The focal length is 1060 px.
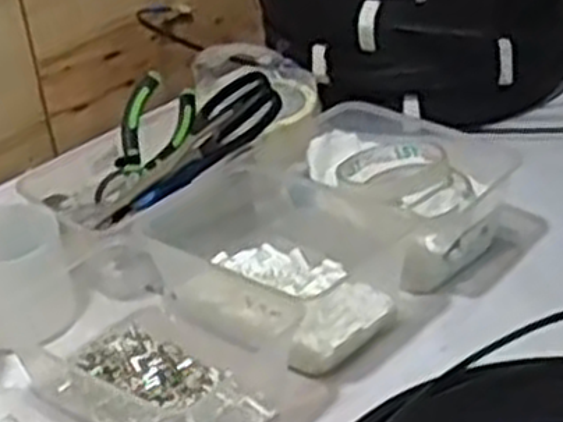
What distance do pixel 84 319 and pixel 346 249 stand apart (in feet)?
0.637

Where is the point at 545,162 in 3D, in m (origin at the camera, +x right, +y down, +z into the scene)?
(0.215, -0.039, 0.869)

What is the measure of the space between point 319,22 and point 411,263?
0.285 metres

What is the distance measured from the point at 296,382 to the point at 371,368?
2.15 inches

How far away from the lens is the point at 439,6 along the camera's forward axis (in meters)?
1.146

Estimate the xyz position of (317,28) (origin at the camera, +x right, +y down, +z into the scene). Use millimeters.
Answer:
(30, -157, 923)

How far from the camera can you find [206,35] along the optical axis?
1.258 meters

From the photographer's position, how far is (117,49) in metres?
1.126

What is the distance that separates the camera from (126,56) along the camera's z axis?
1.176m

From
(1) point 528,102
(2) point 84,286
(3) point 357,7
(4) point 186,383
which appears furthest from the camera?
(1) point 528,102

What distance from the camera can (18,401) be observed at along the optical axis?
0.652 meters

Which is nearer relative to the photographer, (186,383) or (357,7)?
(186,383)

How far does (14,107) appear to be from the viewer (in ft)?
3.551

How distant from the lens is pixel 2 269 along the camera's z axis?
2.365 ft

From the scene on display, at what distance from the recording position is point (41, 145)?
1116 millimetres

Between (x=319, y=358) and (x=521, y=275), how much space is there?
16.4 centimetres

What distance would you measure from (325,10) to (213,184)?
21.4 centimetres

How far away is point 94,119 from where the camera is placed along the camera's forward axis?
1.145 meters

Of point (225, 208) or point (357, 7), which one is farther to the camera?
point (357, 7)

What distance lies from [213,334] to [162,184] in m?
0.143

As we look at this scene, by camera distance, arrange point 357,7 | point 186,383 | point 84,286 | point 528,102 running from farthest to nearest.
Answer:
point 528,102 → point 357,7 → point 84,286 → point 186,383

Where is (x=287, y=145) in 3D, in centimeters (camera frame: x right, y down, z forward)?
(0.5, -5.0, 82.6)

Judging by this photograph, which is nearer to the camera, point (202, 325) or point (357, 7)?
point (202, 325)
